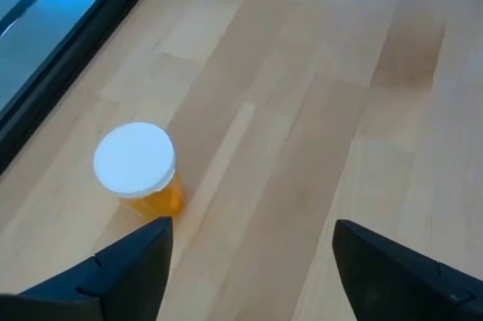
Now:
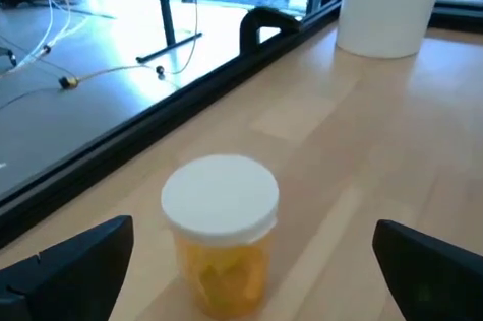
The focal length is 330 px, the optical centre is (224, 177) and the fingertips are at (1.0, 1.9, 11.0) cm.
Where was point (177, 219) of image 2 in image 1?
[111, 188]
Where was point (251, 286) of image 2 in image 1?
[171, 204]
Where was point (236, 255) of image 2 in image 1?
[154, 197]
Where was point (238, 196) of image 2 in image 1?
[147, 160]
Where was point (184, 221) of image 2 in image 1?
[115, 188]
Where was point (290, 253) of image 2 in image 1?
[199, 167]
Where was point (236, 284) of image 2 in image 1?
[161, 206]
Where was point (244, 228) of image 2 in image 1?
[153, 184]
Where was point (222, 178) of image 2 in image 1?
[134, 146]
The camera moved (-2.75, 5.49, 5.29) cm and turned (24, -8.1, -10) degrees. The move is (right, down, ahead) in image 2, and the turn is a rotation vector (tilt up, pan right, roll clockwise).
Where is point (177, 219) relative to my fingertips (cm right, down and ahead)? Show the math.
Same point in image 1: (111, 188)
Lens distortion: small
Without the rotation = (111, 188) rotated by (-24, 8.1, 10) degrees = (141, 315)
Disparity in y = 315 - 219 = 96 px
Pixels from centre = 315 - 177 = 138 px
Depth = (focal length * move down - pixels from centre * move ahead) / disparity = (330 * 5.49 - 138 * 5.29) / 96 = (1811.7 - 730.02) / 96 = 1081.68 / 96 = 11.3 cm
Right of the camera = (x - centre x) * depth / focal length = (177 - 224) * 11.3 / 330 = -1.6 cm
Down from the camera = (y - centre y) * depth / focal length = (219 - 177) * 11.3 / 330 = 1.4 cm
From the fingertips = (right, down, depth) - fingertips = (-1.6, 1.4, 11.3) - (1.0, 1.9, 11.0) = (-2.6, -0.5, 0.3) cm
Is that point where the fingertips would close? maybe
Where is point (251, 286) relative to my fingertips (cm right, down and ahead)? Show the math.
Same point in image 1: (171, 204)
Lens distortion: small
Without the rotation = (171, 204) rotated by (-24, 8.1, 10) degrees = (197, 348)
Disparity in y = 348 - 286 = 62 px
Pixels from centre = 348 - 177 = 171 px
Depth = (focal length * move down - pixels from centre * move ahead) / disparity = (330 * 5.49 - 171 * 5.29) / 62 = (1811.7 - 904.59) / 62 = 907.11 / 62 = 14.6 cm
Right of the camera = (x - centre x) * depth / focal length = (251 - 224) * 14.6 / 330 = 1.2 cm
Down from the camera = (y - centre y) * depth / focal length = (286 - 177) * 14.6 / 330 = 4.8 cm
From the fingertips = (right, down, depth) - fingertips = (1.2, 4.8, 14.6) - (1.0, 1.9, 11.0) = (0.2, 2.9, 3.6) cm
Is that point where the fingertips would close? no
